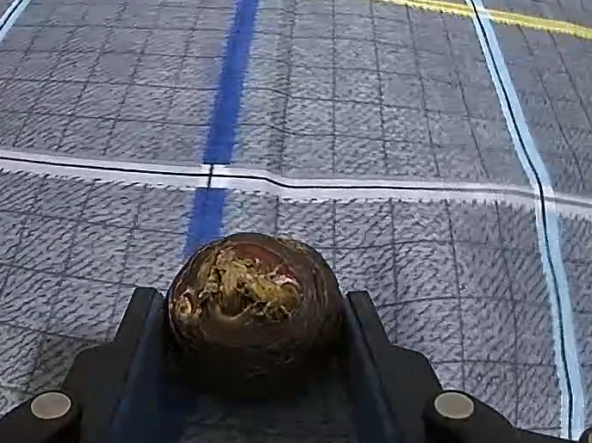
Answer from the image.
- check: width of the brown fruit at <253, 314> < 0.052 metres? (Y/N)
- Y
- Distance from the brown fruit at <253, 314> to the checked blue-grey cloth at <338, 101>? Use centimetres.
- Approximately 9.5 centimetres
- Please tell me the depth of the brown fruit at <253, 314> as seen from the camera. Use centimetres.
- Approximately 10.1 centimetres
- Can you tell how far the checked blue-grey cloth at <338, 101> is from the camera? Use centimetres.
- Approximately 17.5 centimetres
